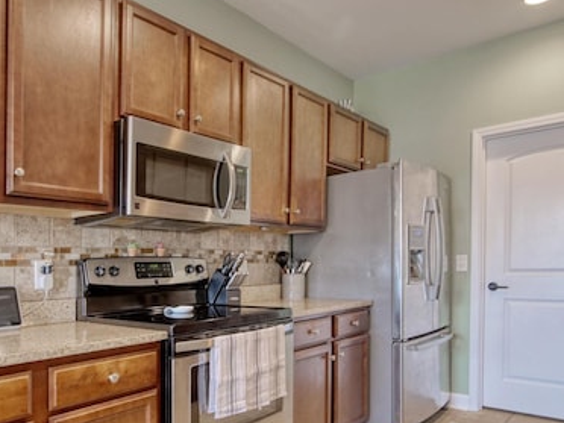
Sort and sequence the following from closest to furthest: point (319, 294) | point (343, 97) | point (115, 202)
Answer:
point (115, 202) → point (319, 294) → point (343, 97)

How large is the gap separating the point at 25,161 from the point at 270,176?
1.56 meters

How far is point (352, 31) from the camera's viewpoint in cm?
359

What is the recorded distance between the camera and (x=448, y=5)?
334 cm

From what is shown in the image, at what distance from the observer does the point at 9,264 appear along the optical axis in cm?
179

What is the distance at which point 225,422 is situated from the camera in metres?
1.90

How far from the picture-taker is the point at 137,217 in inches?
79.0

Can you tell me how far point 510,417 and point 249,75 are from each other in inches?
120

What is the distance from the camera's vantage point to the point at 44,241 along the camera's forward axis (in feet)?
6.35

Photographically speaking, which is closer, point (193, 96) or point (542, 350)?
point (193, 96)

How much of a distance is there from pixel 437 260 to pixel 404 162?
0.75 metres

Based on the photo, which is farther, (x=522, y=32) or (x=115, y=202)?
(x=522, y=32)

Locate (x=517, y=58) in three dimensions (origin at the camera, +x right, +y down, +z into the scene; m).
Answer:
(1.68, -1.10, 3.82)

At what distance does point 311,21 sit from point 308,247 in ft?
5.14

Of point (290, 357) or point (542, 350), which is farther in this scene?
point (542, 350)

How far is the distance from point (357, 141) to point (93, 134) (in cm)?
241

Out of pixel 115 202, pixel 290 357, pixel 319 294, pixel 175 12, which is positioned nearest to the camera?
pixel 115 202

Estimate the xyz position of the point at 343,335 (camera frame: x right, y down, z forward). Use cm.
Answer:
(36, 76, 289)

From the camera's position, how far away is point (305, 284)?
3.46 metres

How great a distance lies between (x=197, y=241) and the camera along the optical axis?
2.78 metres

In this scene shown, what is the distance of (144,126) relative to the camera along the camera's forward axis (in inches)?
77.9

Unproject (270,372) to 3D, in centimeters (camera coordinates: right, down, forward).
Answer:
(-6, 74, 210)

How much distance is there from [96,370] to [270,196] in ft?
5.41
